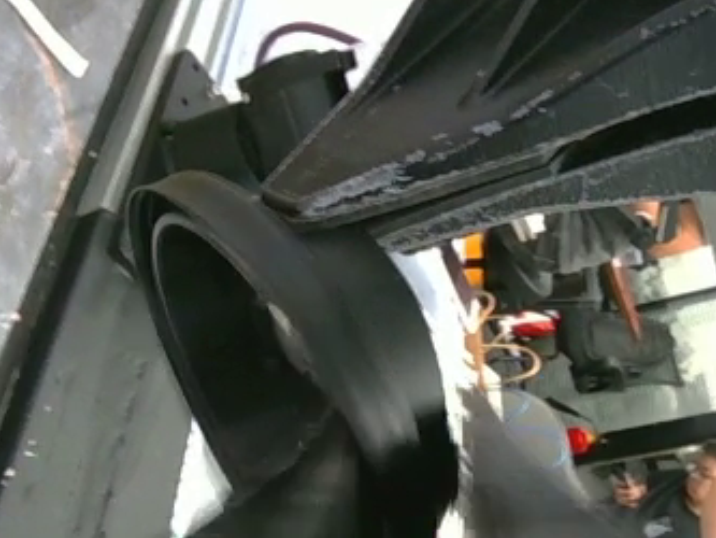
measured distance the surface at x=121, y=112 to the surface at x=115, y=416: 0.20 m
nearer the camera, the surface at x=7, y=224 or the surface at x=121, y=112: The surface at x=7, y=224
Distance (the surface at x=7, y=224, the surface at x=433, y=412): 0.36 m
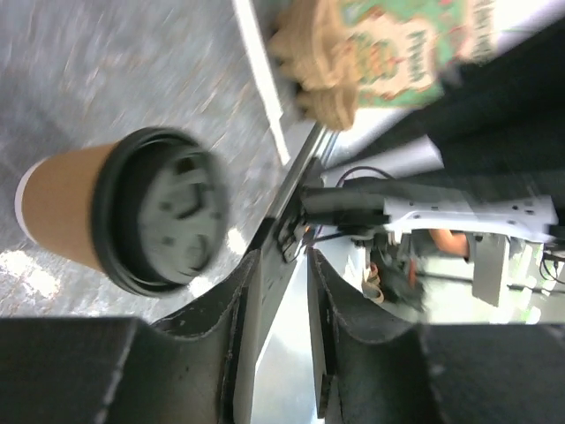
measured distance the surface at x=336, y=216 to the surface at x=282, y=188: 0.09 m
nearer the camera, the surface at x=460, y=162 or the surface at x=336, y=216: The surface at x=460, y=162
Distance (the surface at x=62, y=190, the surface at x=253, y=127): 0.30 m
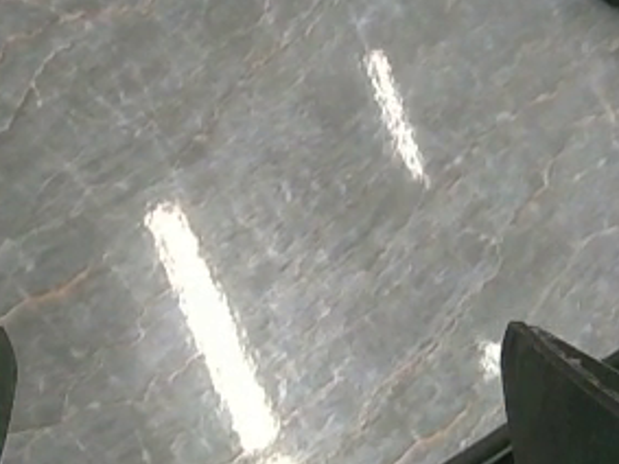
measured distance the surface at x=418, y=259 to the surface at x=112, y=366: 0.18 m
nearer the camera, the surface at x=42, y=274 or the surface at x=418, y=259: The surface at x=42, y=274
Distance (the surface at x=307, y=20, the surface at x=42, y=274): 0.19 m
